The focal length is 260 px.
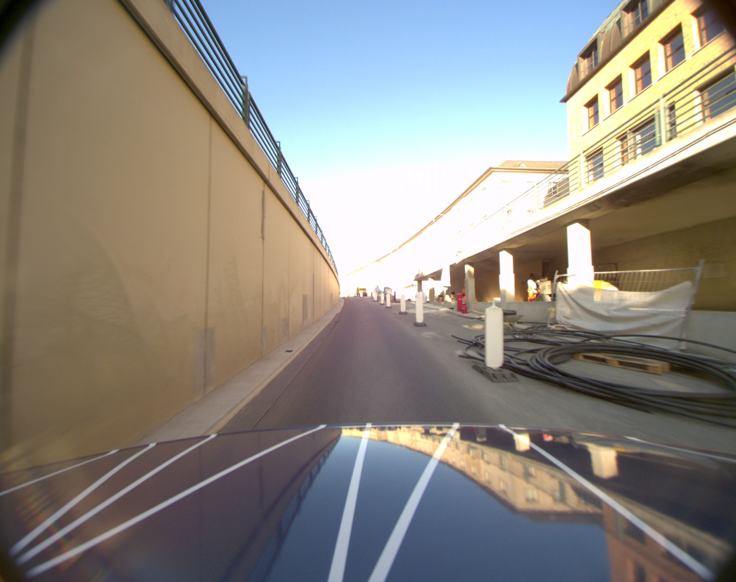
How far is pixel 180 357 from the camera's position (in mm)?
3172

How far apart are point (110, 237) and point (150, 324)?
3.06 ft

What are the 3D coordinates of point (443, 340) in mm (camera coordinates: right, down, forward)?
(2379, 1474, 8260)

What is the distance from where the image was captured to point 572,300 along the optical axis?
26.3 feet

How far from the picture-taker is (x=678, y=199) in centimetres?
644

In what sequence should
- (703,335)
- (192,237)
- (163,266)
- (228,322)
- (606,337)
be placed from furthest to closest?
(606,337) → (703,335) → (228,322) → (192,237) → (163,266)

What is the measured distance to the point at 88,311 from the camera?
212cm

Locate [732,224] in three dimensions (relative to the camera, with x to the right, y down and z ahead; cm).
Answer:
(1121, -213, 799)

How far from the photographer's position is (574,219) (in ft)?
25.7

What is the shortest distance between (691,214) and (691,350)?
5.12 metres

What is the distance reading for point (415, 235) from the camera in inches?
2381

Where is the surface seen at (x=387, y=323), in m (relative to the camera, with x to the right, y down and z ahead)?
(0.87, 1.45, 12.51)

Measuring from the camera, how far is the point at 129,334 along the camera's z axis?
2.49 meters

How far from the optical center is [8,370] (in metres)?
1.64

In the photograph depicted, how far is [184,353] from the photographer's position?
324 centimetres

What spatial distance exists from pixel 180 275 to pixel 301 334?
6357 millimetres

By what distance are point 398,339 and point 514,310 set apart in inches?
244

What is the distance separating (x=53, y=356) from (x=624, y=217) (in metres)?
12.0

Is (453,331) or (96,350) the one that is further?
(453,331)

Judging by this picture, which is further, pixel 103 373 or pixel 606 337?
pixel 606 337

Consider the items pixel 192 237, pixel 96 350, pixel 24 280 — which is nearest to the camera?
pixel 24 280

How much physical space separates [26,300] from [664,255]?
15.8 metres

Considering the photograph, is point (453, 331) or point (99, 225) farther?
point (453, 331)
